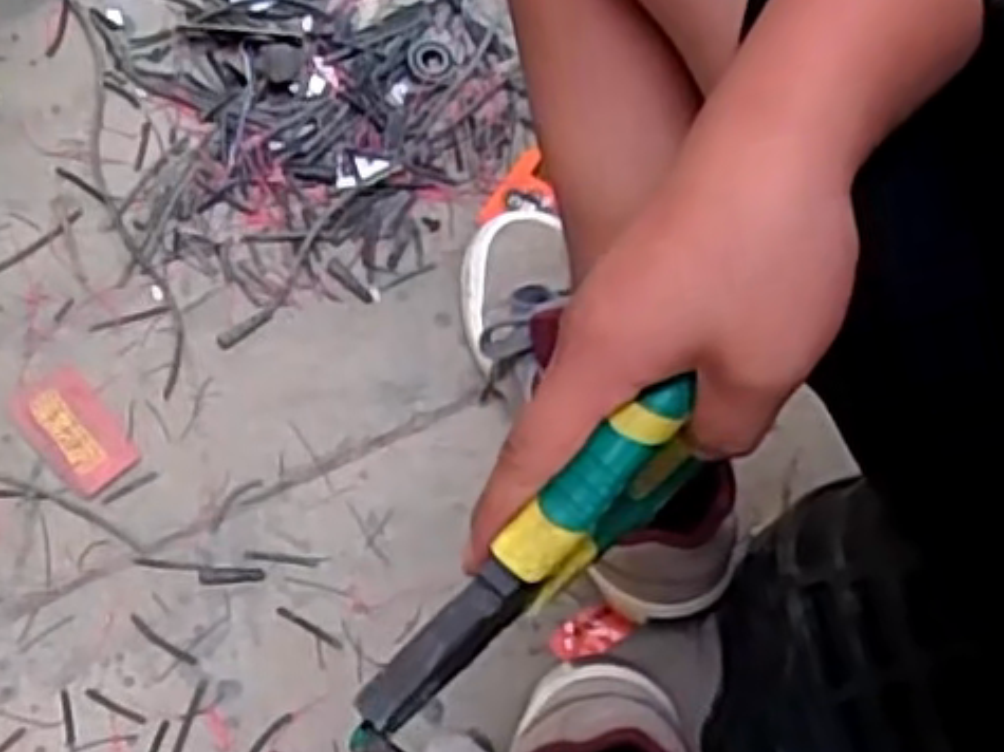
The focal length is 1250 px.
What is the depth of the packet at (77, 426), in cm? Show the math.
Endpoints: (36, 380), (117, 483)
Actual span ≈ 8.1 cm
Span in pixels = √((117 − 36)² + (483 − 380)²) = 131 px
Distance = focal length × actual span / span in pixels = 1250 × 8.1 / 131 = 77.3 cm
